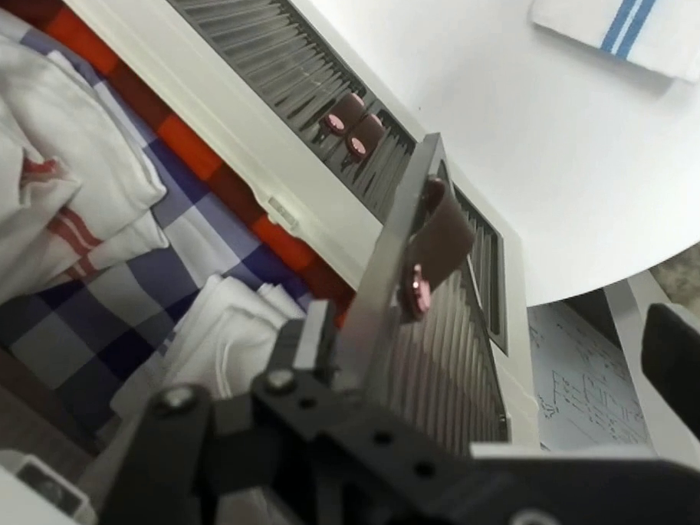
Input: Pixel 356,482 or pixel 113,364, farther from camera?
Output: It would be pixel 113,364.
Input: Who is nearer to the camera, pixel 538,28 or pixel 290,265?
Output: Should be pixel 290,265.
Input: Estimate depth: pixel 79,142. Report lengths in inches.
Output: Somewhere near 12.6 in.
Input: Please tell me the depth of pixel 232,26 as seen from the camera. Report lengths in inches.
Output: Its depth is about 16.5 in.
Input: how far between pixel 79,142 and pixel 113,364
Report lengths in inches.
Output: roughly 6.6 in
